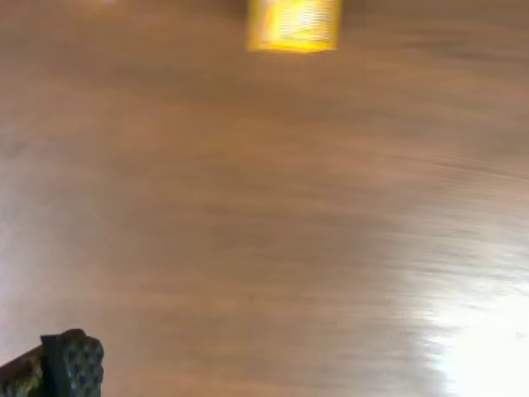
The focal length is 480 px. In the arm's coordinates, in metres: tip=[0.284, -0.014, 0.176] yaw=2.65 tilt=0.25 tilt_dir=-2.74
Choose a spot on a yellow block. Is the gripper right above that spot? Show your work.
Yellow block: at (294, 3)
Where the gripper would land: (284, 158)
Error right in the picture ≈ 0.004 m
Error up in the picture ≈ 0.082 m
Picture right, in the arm's axes = (cos(yaw), sin(yaw)) = (cos(2.65), sin(2.65)) = (-0.882, 0.472)
Picture up, in the arm's axes = (-sin(yaw), cos(yaw)) = (-0.472, -0.882)
Move = error right * picture right + error up * picture up = 0.004 * (-0.882, 0.472) + 0.082 * (-0.472, -0.882) = (-0.042, -0.070) m
Goal = tip + move = (0.284, -0.014) + (-0.042, -0.070) = (0.242, -0.084) m
Length of the move = sqrt((-0.042)^2 + (-0.070)^2) = 0.082 m
Lined up (within 0.02 m)? 0.082 >= 0.02, so no
